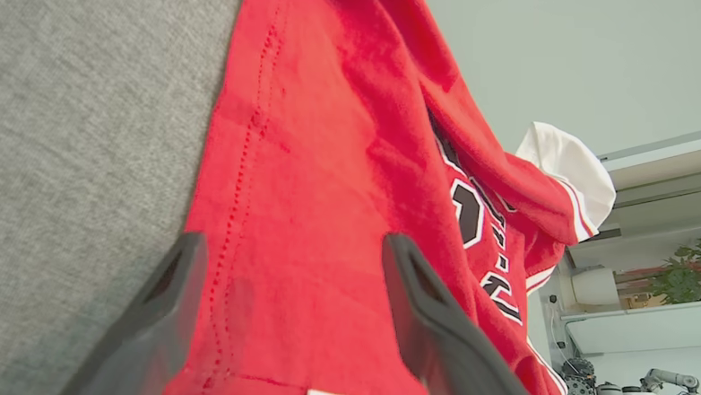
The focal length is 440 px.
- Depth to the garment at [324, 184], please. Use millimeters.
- 151 mm
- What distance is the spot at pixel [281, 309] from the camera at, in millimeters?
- 126 mm
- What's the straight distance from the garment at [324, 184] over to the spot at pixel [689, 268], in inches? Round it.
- 172 in
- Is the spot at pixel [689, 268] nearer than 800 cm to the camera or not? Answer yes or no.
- Yes
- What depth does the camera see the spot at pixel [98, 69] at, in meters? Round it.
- 0.09 m
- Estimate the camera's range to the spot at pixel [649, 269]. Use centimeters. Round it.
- 381 cm
